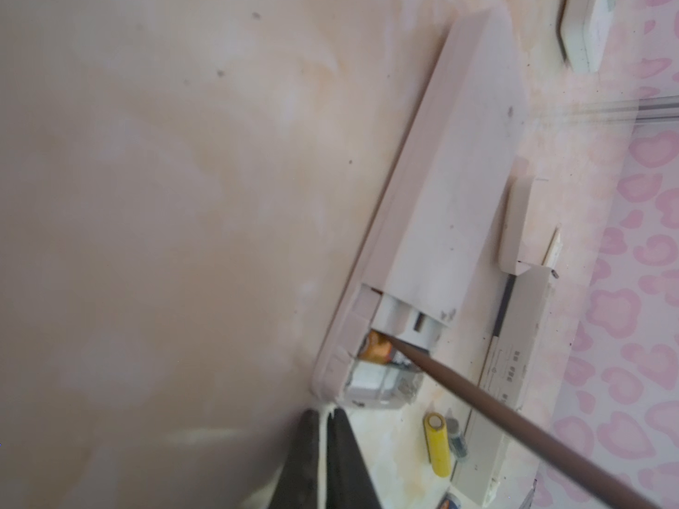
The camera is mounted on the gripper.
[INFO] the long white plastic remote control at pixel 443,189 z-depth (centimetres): 9.6
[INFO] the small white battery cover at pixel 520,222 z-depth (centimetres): 18.0
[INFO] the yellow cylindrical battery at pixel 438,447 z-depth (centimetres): 16.7
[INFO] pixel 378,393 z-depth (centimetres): 10.8
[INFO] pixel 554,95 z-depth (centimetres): 21.7
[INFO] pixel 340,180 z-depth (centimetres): 8.7
